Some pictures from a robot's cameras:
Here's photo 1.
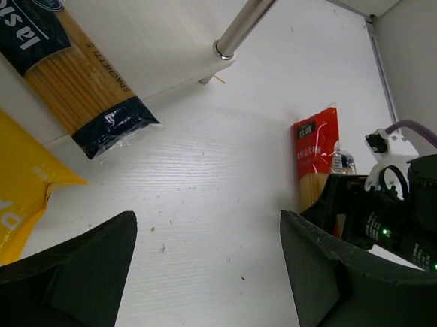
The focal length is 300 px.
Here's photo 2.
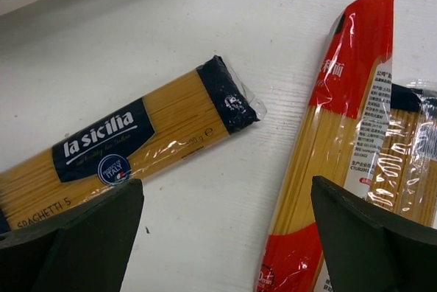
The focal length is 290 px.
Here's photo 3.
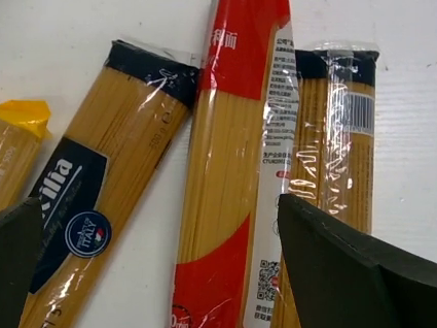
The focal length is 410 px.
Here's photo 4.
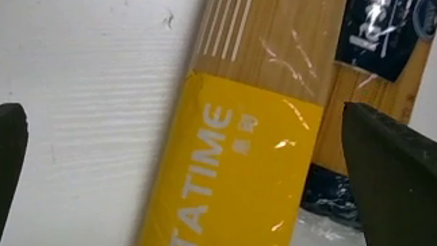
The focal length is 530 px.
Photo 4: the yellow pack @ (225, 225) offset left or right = 2 cm to the right.
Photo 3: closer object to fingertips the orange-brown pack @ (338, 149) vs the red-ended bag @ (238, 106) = The red-ended bag.
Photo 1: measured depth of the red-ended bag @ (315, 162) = 46 cm.
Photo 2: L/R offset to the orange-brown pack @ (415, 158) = 15 cm to the right.
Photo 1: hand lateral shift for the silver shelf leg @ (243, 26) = 4 cm to the right.
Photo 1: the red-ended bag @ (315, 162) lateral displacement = 16 cm to the right.
